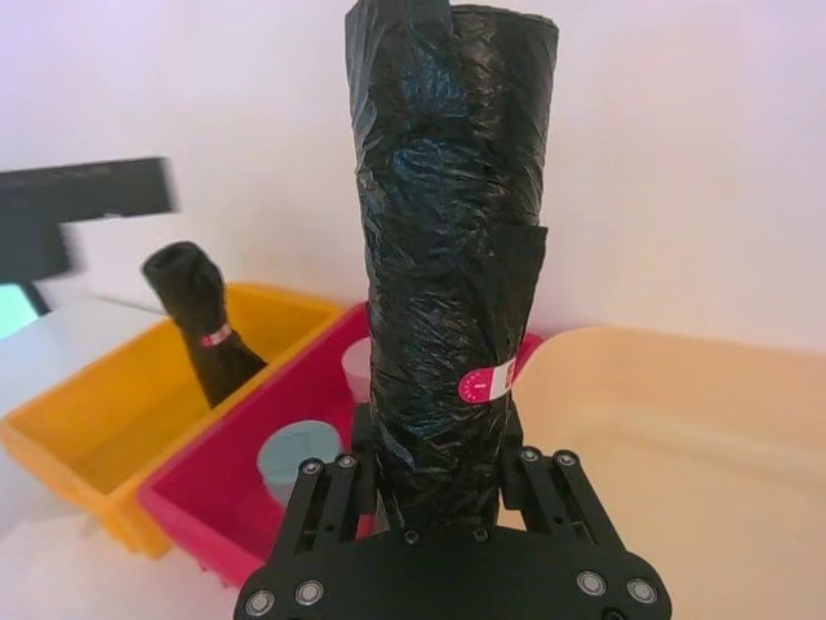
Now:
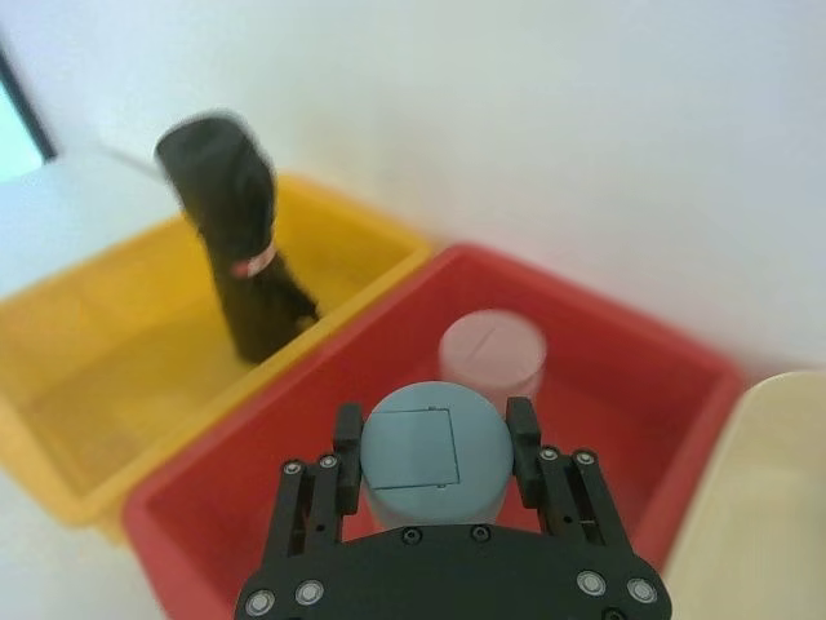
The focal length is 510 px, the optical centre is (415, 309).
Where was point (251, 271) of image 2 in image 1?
[213, 343]
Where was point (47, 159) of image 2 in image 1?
[42, 314]
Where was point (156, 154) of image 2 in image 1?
[142, 271]
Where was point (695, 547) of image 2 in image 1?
hidden
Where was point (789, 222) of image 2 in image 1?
hidden
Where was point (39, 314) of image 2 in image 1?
[61, 406]
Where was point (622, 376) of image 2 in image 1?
hidden
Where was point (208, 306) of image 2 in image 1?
[188, 389]
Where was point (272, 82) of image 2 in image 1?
[219, 219]
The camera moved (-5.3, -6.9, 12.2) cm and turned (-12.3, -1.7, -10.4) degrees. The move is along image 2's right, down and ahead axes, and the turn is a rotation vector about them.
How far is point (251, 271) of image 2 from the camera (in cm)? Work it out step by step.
Match in image 1: (213, 343)
Lens distortion: small
With the camera's turn undone = (213, 343) rotated by (12.3, 1.7, 10.4) degrees = (234, 198)
Parallax in y = 198 - 271 = -73 px
Pixels from centre = 198 - 309 = -111 px
Depth = (focal length * move down - pixels from centre * move ahead) / parallax = (510 * (-6.9) - (-111) * 12.2) / (-73) = (-3519 - (-1354.2)) / (-73) = -2164.8 / (-73) = 29.7 cm
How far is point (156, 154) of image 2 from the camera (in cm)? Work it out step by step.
Match in image 1: (142, 271)
Lens distortion: small
With the camera's turn undone = (142, 271) rotated by (12.3, 1.7, 10.4) degrees = (170, 109)
Parallax in y = 109 - 154 = -45 px
Pixels from centre = 109 - 309 = -200 px
Depth = (focal length * move down - pixels from centre * move ahead) / parallax = (510 * (-6.9) - (-200) * 12.2) / (-45) = (-3519 - (-2440)) / (-45) = -1079 / (-45) = 24.0 cm
